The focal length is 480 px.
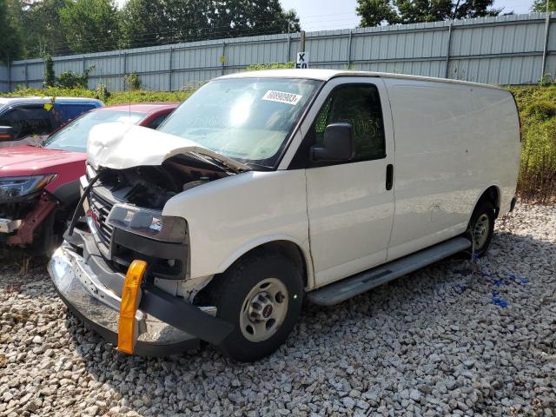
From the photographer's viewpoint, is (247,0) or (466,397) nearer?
(466,397)

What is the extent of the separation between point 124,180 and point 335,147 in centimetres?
165

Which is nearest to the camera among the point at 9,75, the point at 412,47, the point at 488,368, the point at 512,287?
the point at 488,368

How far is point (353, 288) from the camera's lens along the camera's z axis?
4.01 metres

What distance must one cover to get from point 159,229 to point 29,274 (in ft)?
9.46

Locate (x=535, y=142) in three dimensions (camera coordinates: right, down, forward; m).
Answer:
(5.26, -1.34, 9.88)

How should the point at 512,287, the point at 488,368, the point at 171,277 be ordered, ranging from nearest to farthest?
the point at 171,277, the point at 488,368, the point at 512,287

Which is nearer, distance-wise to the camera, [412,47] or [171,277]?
[171,277]

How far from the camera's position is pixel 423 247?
5051mm

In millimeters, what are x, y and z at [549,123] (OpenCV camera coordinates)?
(7559, -2358, 13469)

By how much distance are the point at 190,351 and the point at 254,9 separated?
60.1 metres

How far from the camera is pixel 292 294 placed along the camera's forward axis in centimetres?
360

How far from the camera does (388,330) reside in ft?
13.8

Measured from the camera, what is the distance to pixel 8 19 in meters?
52.2

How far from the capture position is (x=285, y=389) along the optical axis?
10.8 ft

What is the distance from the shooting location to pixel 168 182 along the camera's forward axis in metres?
3.38

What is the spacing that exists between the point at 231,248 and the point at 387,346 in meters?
1.67

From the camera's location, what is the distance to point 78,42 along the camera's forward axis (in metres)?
61.5

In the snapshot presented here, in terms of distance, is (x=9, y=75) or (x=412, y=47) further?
(x=9, y=75)

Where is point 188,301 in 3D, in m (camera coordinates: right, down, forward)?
(-0.58, 0.60, 3.12)

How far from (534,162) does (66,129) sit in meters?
8.60

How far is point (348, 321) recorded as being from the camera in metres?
4.35

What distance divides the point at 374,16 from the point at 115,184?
3876cm
